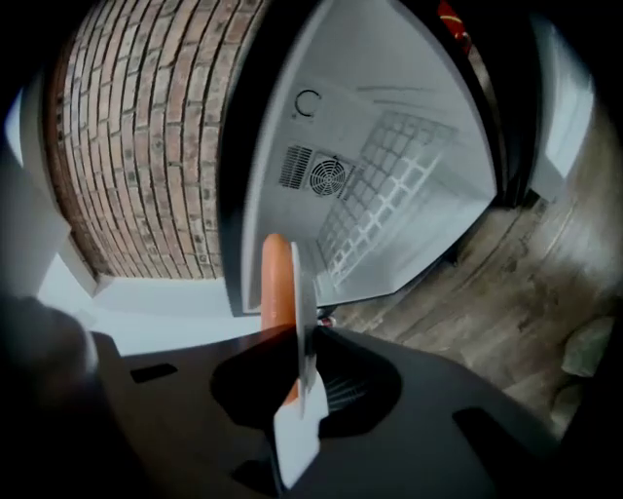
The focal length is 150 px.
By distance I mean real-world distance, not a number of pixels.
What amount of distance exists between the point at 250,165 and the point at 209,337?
906 millimetres

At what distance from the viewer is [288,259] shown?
120mm

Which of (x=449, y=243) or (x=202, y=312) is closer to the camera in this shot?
(x=449, y=243)

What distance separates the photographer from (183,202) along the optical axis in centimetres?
39.3

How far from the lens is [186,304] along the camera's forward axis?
1.736 ft

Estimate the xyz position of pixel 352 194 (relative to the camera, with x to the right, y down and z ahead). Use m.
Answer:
(0.087, -0.120, 0.299)

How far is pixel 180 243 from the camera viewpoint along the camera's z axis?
1.564ft

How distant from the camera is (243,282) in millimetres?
158

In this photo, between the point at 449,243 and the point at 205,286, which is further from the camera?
the point at 205,286

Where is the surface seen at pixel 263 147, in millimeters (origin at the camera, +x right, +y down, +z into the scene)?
(-27, -56, 69)

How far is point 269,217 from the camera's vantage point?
34.5cm

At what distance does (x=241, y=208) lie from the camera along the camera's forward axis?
9.4 centimetres

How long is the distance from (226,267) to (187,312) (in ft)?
2.142

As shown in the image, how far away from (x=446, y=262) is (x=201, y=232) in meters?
0.817

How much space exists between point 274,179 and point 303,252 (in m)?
0.192

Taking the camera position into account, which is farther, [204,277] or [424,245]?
[204,277]

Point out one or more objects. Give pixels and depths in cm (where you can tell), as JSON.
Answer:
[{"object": "plate", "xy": [300, 292]}, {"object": "sausage", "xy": [276, 283], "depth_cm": 11.3}]

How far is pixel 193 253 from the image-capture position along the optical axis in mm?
527
